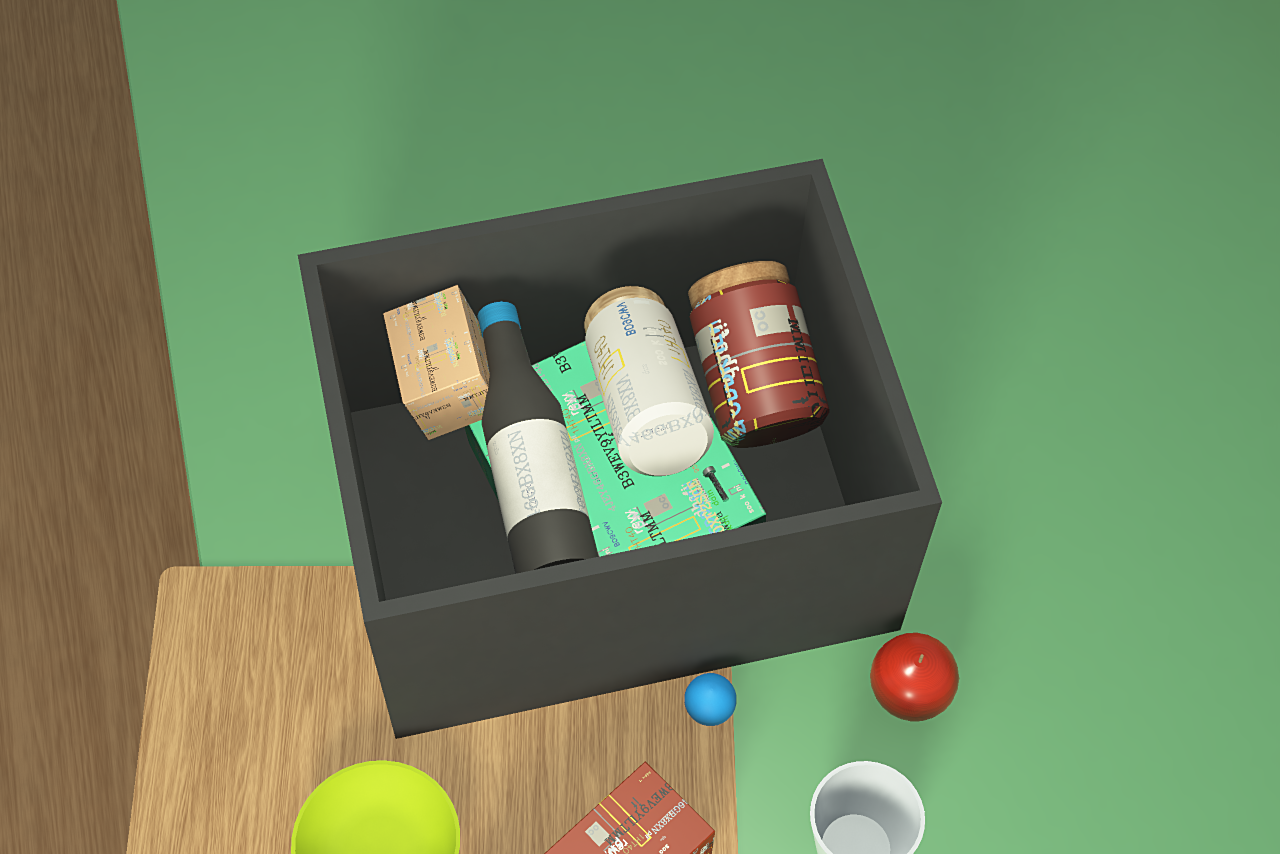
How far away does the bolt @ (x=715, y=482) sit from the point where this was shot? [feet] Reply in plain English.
The depth is 4.7 ft.

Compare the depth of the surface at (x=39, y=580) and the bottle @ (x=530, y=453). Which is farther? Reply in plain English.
The surface at (x=39, y=580) is the farther one.

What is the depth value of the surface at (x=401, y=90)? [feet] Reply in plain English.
Approximately 5.9 ft.

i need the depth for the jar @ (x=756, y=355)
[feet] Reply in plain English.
Somewhere near 4.7 ft.

